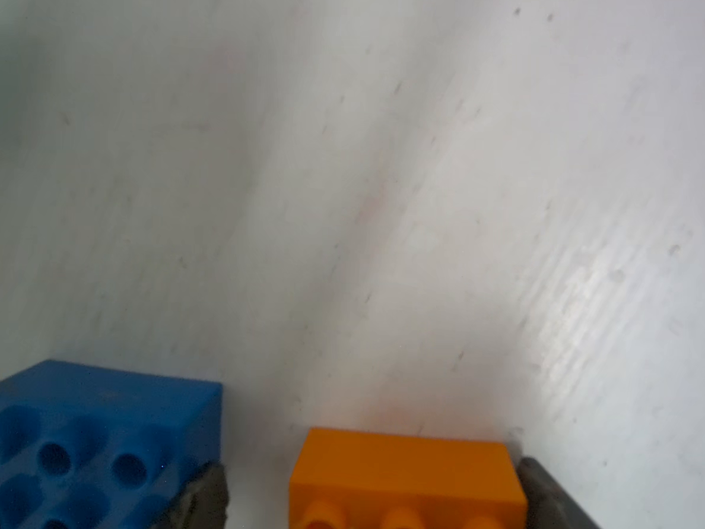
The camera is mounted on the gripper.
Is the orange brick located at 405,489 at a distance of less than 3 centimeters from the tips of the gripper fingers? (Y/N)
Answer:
Y
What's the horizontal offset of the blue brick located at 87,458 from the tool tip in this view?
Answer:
Looks like 5.9 centimeters left.
